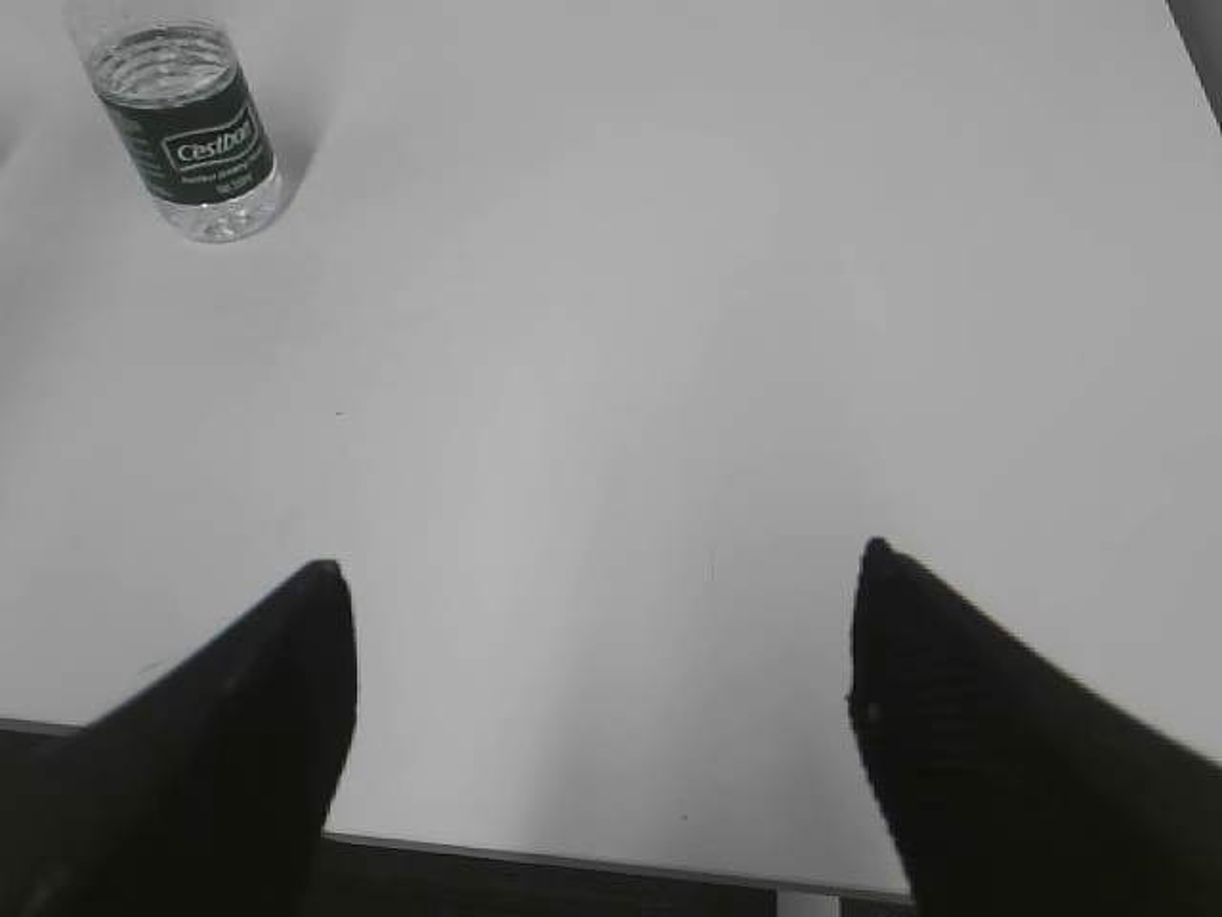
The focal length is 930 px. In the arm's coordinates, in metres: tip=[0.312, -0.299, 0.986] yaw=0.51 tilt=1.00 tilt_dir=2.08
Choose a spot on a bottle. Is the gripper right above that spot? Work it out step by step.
Bottle: pixel (193, 128)
Spot straight below the gripper: (588, 873)
Error right in the picture ~ -0.168 m
Error up in the picture ~ 0.283 m
Picture right, in the arm's axes = (cos(yaw), sin(yaw)) = (cos(0.51), sin(0.51)) = (0.873, 0.488)
Picture up, in the arm's axes = (-sin(yaw), cos(yaw)) = (-0.488, 0.873)
Move = error right * picture right + error up * picture up = -0.168 * (0.873, 0.488) + 0.283 * (-0.488, 0.873) = (-0.285, 0.165) m
New position = tip + move = (0.312, -0.299) + (-0.285, 0.165) = (0.027, -0.134) m
Length of the move = sqrt((-0.285)**2 + 0.165**2) = 0.329 m
Lined up (within 0.02 m)? 0.329 >= 0.02, so no
